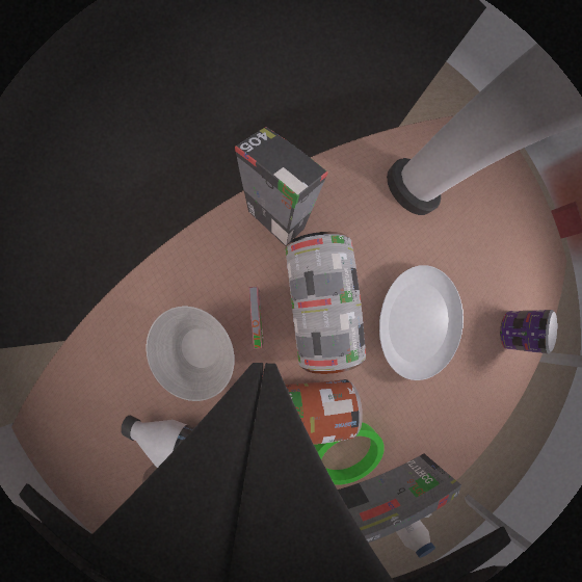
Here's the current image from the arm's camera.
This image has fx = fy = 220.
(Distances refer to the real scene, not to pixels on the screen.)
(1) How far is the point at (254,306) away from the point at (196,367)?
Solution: approx. 10.6cm
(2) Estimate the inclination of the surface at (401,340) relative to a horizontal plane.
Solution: approx. 0°
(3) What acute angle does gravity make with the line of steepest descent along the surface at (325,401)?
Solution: approx. 44°
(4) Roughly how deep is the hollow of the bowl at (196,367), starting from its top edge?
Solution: approx. 3.9cm
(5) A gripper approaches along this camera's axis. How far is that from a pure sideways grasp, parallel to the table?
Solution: approx. 83°
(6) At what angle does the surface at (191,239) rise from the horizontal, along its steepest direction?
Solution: approx. 0°
